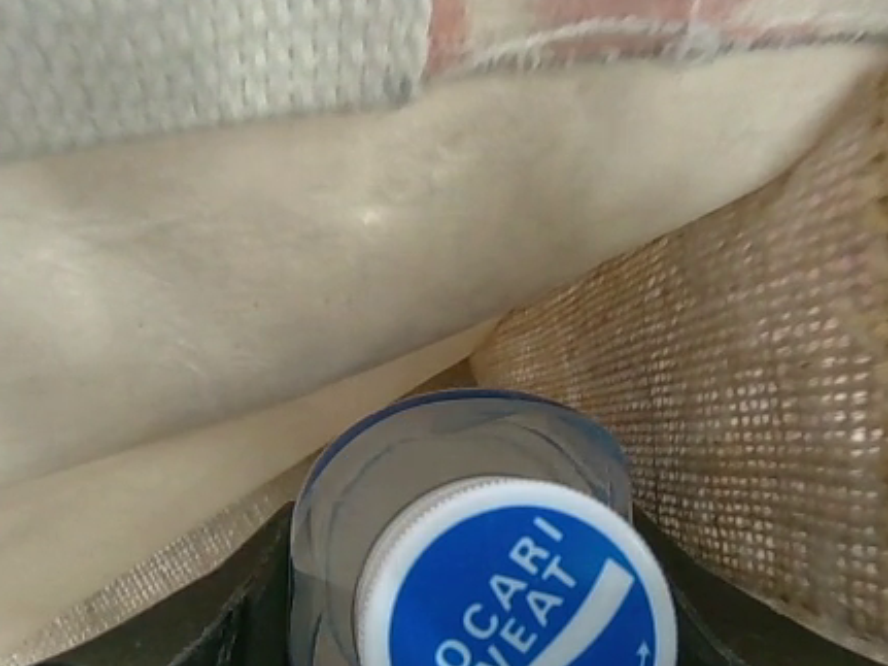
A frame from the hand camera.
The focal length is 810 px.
(1) Distance from the end of the fingers to the Pocari bottle, please. Give it in mm.
Solution: Approx. 81 mm.
